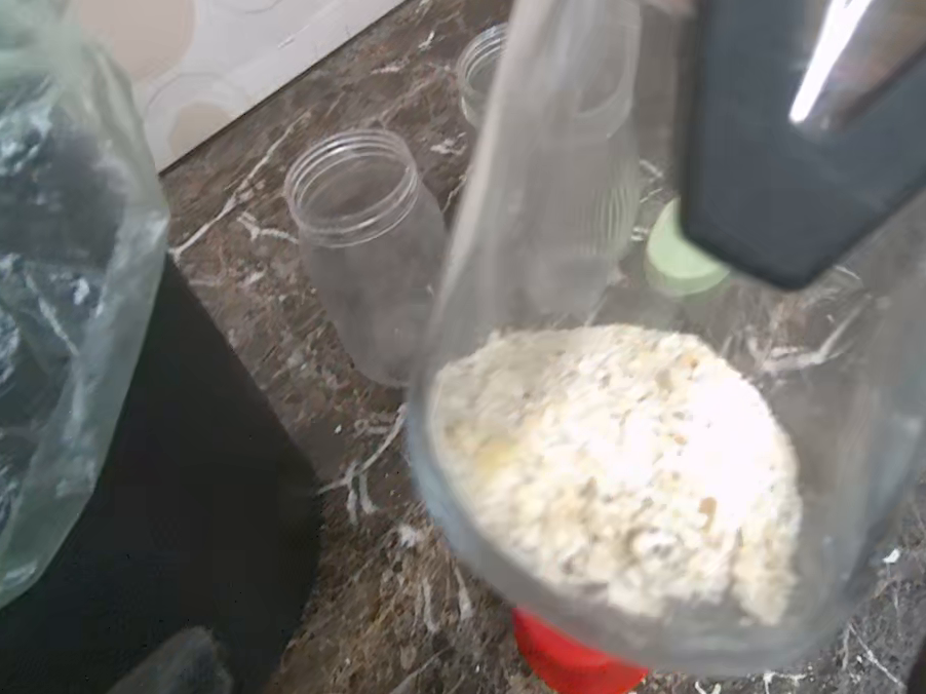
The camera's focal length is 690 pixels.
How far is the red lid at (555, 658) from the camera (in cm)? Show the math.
Physical size ≈ 5.0 cm
Edge pixels: (516, 640), (625, 691)
Size in the image = sqrt((625 - 516)^2 + (691 - 640)^2) = 120 px
Distance from the camera = focal length * physical size / size in the image = 690 * 5.0 / 120 = 28.8 cm
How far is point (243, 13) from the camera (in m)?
0.604
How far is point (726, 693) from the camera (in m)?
0.294
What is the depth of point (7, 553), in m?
0.143
